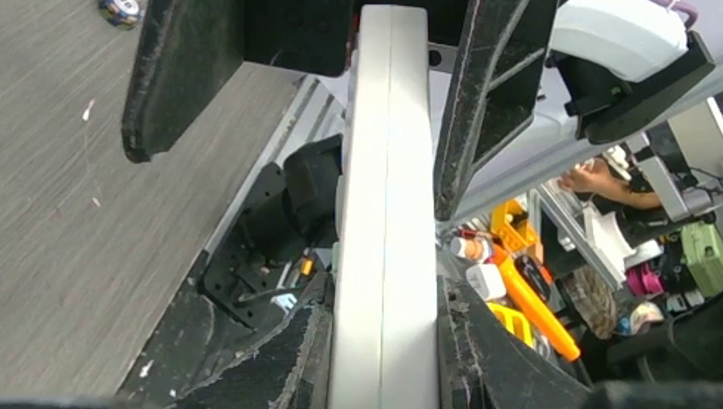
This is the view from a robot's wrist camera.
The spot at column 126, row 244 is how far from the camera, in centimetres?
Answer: 53.7
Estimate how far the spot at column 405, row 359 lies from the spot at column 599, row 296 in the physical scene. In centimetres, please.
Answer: 187.4
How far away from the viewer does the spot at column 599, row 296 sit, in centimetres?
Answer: 183.1
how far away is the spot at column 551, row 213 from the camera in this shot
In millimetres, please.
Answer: 1392
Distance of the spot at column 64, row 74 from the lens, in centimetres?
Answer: 56.6
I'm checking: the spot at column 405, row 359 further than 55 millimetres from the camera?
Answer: Yes
